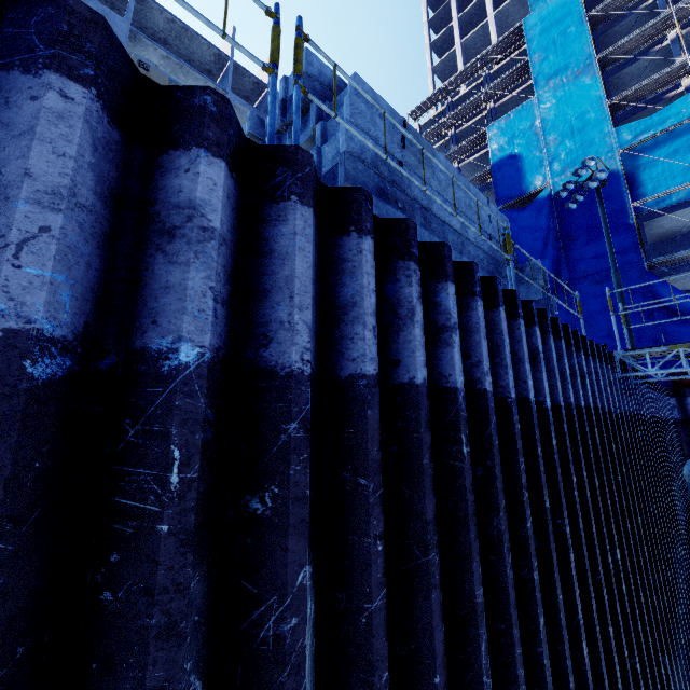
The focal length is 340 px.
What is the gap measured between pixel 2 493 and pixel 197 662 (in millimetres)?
868

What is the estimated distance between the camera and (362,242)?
214 centimetres

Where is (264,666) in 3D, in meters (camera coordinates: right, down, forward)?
(-0.31, 1.24, 1.33)

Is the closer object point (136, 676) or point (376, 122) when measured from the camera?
point (136, 676)

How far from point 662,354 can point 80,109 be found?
10.0 meters

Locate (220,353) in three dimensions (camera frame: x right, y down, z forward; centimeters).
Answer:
(-53, 3, 146)

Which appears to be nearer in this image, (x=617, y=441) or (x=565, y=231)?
(x=617, y=441)

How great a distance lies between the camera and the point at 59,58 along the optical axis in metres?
1.18

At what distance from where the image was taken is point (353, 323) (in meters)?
2.02

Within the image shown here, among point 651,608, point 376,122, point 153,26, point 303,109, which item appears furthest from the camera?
point 153,26

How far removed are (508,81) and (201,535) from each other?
40.5 m

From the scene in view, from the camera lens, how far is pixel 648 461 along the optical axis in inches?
316

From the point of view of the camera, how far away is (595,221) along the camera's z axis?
22938 mm

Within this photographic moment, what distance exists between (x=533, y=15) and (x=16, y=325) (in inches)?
1659

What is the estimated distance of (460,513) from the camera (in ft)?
7.88

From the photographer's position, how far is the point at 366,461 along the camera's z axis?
183 cm

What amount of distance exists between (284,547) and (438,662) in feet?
4.28

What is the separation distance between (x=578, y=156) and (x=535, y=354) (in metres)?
28.1

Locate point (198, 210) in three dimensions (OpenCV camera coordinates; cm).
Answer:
(-60, -55, 143)

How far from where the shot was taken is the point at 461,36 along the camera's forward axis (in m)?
44.4

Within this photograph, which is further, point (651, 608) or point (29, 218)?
point (651, 608)

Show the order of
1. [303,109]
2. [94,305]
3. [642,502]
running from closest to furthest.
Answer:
[94,305]
[303,109]
[642,502]

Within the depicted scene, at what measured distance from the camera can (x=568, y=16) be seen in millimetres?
26391
